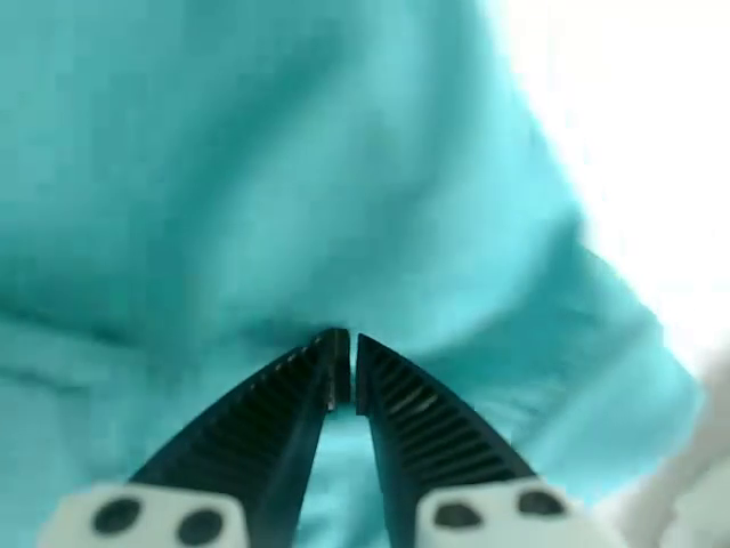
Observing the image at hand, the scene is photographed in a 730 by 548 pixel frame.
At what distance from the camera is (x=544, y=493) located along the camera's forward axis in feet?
0.249

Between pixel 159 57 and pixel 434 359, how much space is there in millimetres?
101

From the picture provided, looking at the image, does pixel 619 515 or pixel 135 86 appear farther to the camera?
pixel 619 515

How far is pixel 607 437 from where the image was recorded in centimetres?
15.8

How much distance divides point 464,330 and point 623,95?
7.9cm

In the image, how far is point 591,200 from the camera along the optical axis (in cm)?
14.7

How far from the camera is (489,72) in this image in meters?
0.128

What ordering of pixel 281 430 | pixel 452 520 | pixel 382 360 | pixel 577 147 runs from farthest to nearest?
pixel 577 147, pixel 382 360, pixel 281 430, pixel 452 520

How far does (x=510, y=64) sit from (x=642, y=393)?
4.06 inches

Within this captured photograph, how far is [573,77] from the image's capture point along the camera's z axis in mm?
141

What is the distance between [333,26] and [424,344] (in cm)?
8.4

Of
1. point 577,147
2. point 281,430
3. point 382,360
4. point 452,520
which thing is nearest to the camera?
point 452,520

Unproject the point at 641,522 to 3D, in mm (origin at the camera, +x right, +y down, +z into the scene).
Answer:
(86, 80, 167)

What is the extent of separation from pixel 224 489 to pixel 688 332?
0.146 m

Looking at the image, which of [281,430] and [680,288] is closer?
[281,430]

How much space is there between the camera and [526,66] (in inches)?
5.40

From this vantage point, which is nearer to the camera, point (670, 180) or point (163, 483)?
point (163, 483)

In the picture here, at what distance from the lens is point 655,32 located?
0.144m

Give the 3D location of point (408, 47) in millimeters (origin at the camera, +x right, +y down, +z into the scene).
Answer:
(8, -54, 122)

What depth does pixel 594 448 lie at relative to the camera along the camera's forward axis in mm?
158

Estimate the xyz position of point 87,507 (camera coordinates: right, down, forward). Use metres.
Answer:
(-0.040, 0.032, 0.071)

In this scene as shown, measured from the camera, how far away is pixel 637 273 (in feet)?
0.505
